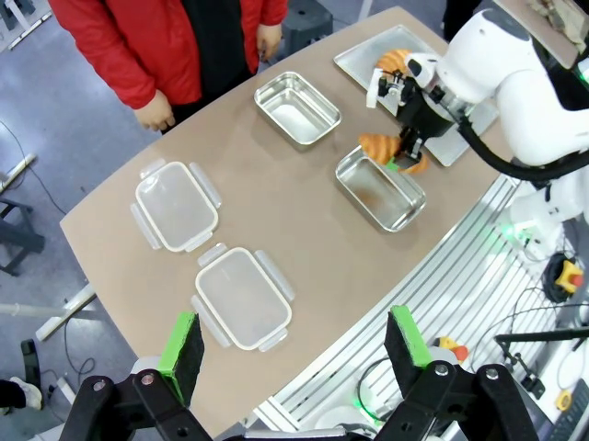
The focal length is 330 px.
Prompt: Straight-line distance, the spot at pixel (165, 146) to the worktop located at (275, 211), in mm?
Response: 302

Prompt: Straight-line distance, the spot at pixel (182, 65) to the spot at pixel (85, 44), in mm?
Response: 245

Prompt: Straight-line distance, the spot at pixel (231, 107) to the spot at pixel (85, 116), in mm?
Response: 1503

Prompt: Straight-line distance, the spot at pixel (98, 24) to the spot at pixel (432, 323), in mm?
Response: 1017

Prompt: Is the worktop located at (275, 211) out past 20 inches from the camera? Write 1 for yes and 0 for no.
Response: 1

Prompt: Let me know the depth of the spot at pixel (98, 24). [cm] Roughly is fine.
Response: 47

